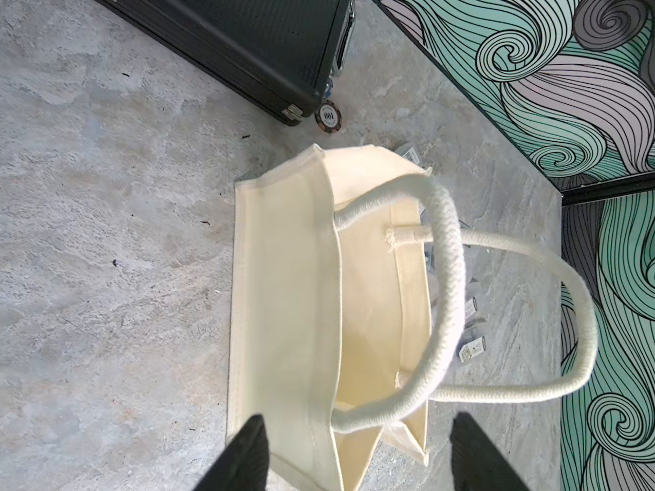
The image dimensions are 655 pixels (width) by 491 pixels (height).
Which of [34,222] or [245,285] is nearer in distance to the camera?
[34,222]

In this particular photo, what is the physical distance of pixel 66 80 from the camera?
0.29 meters

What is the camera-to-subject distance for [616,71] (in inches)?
21.61

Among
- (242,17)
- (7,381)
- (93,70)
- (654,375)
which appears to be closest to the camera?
(7,381)

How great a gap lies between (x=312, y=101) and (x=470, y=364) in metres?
0.46

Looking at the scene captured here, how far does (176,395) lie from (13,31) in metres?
0.29

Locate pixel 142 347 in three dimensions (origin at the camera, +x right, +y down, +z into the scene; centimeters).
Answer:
(-14.8, 7.7, 30.0)

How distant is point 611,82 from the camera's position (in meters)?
0.57

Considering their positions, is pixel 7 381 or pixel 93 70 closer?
pixel 7 381

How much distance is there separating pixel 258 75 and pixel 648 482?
963 millimetres

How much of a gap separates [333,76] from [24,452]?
0.44 metres

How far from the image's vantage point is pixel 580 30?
0.51 meters

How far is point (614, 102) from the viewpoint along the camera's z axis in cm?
60.4

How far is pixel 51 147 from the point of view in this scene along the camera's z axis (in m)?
0.28

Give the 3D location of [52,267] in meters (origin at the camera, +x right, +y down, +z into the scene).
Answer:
(-0.199, 0.014, 0.273)

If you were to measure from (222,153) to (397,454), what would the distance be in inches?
15.63

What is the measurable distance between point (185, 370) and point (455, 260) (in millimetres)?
267

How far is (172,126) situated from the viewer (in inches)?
12.84

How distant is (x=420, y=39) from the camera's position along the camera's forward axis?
591mm

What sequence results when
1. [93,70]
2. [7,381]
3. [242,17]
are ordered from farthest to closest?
[242,17], [93,70], [7,381]

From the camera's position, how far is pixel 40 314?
0.27 meters

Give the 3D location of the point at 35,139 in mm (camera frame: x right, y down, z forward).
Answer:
(-215, -75, 274)

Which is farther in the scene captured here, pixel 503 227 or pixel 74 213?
pixel 503 227
